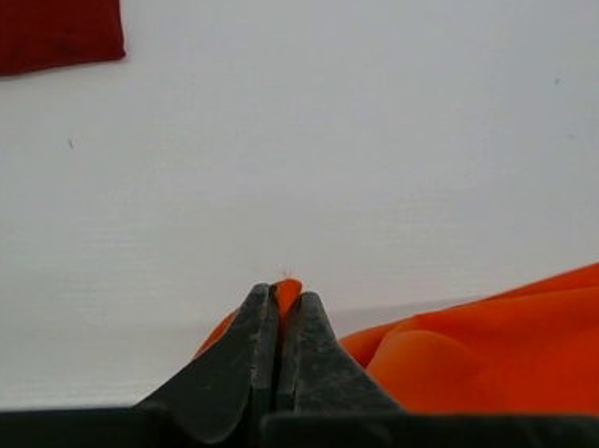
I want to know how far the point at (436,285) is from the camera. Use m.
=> 0.397 m or so.
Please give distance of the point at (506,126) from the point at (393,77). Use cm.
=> The distance is about 9.1 cm.
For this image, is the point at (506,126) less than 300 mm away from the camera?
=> Nope
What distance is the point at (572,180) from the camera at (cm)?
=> Close to 44.5 cm.
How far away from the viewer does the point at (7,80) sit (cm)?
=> Estimated at 41.8 cm.
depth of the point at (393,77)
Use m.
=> About 0.461 m.
